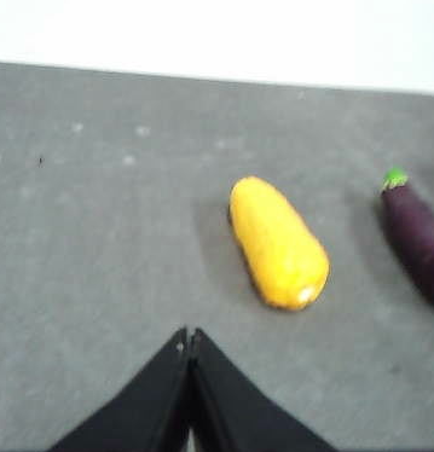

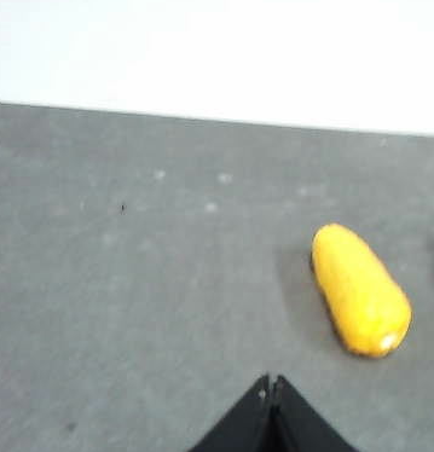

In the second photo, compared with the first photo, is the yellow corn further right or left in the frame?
Right
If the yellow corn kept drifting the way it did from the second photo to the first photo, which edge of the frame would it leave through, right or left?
Left
